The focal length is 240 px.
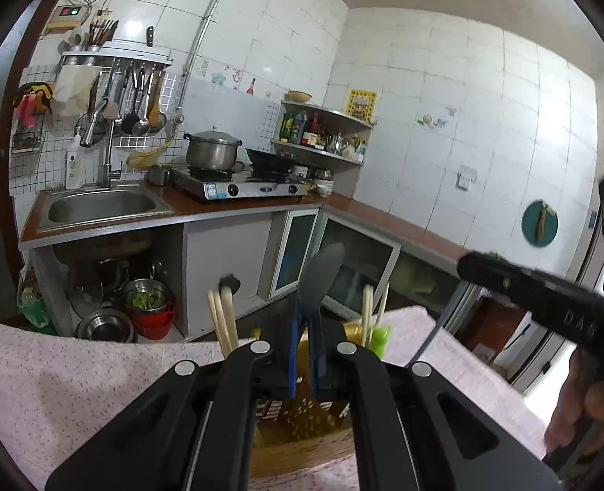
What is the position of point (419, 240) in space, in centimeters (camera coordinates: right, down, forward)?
(67.5, -2.9, 127.2)

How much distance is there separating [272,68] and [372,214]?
1.240 m

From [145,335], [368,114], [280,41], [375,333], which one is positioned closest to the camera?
[375,333]

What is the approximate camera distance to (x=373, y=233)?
4.297 feet

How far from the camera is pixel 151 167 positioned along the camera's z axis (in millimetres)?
1013

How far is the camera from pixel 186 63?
0.892 meters

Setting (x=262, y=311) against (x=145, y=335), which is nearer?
(x=145, y=335)

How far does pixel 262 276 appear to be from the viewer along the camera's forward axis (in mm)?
1414

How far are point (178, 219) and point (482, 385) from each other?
95.8 centimetres

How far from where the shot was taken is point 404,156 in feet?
5.328

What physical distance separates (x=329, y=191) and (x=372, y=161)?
0.438 metres

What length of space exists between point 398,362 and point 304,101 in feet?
5.626

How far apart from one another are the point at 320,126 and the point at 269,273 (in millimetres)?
1149

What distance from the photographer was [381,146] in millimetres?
1705

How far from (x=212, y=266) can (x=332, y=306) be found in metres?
0.860

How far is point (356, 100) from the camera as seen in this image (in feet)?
5.680

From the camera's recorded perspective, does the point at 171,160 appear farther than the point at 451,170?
No

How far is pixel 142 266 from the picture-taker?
3.377ft

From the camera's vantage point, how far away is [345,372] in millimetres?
72

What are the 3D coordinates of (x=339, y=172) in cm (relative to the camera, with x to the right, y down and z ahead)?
(31.8, -61.1, 196.0)

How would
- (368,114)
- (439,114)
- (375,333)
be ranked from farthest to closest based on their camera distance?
(368,114) → (439,114) → (375,333)

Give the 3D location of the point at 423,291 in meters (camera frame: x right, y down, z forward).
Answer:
(0.700, 0.267, 1.256)

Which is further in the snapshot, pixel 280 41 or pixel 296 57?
pixel 296 57
